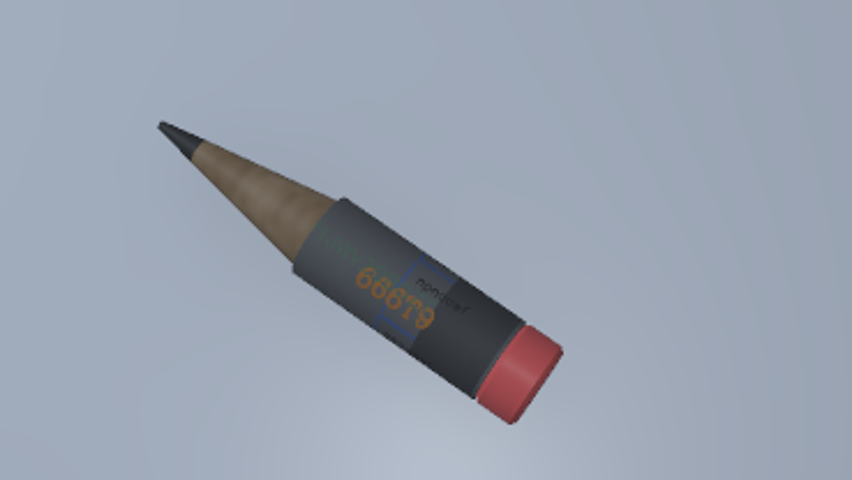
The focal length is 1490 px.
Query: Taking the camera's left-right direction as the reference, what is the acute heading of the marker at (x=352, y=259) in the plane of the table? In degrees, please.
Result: 35°
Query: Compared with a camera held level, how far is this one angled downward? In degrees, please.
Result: 79°
